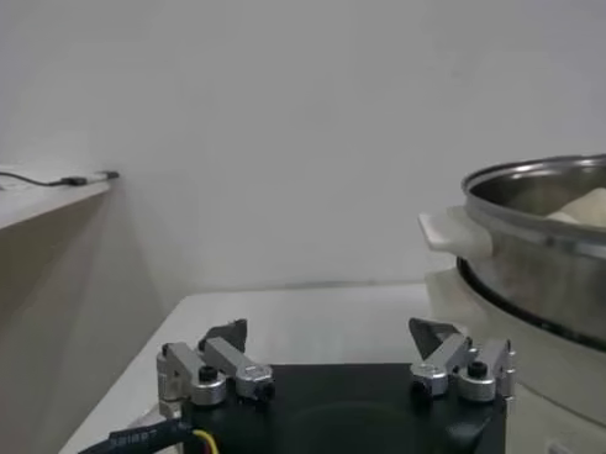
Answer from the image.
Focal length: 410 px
Point x=209, y=326 nearer to the lens than point x=183, y=269?
Options: No | Yes
Yes
Say which is nearer to the lens: point x=42, y=52 or point x=17, y=255.
Options: point x=42, y=52 | point x=17, y=255
point x=42, y=52
Depth estimate for point x=317, y=51, please.
Options: 106.4 cm | 59.6 cm
59.6 cm
